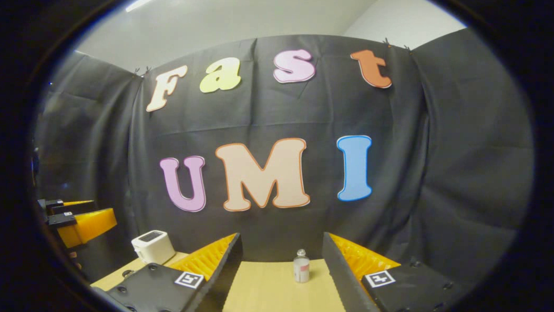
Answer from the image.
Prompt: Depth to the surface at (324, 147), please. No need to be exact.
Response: ~67 cm.

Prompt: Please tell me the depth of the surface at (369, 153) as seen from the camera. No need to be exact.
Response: ~66 cm.

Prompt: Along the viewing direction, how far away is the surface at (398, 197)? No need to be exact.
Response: ~65 cm.

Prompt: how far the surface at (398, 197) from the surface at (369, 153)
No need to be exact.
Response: ~31 cm.

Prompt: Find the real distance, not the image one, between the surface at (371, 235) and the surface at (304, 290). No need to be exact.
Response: ~44 cm.

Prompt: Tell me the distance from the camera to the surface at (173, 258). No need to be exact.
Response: ~60 cm.

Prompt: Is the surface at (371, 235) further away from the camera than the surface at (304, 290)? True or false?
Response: True.

